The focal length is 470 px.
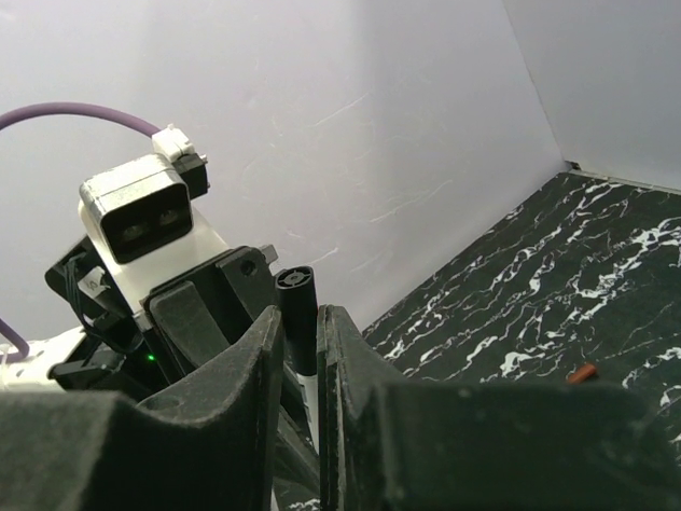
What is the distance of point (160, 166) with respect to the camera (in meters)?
0.213

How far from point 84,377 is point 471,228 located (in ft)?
2.274

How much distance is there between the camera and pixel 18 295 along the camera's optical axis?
65.4 centimetres

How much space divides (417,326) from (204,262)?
56.0 cm

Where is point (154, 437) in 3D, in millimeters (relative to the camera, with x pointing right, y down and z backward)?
(-18, 17, -44)

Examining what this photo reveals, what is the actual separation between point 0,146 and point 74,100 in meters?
0.112

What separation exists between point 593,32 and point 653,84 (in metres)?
0.109

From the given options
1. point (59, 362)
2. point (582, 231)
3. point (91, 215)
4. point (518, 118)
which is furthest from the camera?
point (518, 118)

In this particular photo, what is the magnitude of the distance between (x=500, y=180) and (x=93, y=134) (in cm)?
67.3

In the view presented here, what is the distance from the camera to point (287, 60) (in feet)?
2.226

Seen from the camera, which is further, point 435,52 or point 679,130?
point 435,52

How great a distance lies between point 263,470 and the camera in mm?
106

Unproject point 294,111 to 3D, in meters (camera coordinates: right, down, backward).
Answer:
(-0.070, -0.216, -0.704)

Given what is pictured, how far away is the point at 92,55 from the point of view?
0.597 metres

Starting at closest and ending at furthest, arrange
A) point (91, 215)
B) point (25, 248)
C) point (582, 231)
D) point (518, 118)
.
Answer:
point (91, 215)
point (25, 248)
point (582, 231)
point (518, 118)

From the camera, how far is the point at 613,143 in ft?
2.481

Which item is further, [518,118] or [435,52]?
[518,118]

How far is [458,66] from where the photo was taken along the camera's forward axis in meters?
0.768

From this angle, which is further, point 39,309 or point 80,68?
point 39,309

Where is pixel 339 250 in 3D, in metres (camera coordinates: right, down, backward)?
(-0.002, -0.008, -0.800)

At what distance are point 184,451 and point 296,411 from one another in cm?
16.5

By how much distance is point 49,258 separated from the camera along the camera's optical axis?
654mm

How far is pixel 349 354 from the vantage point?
3.90 inches
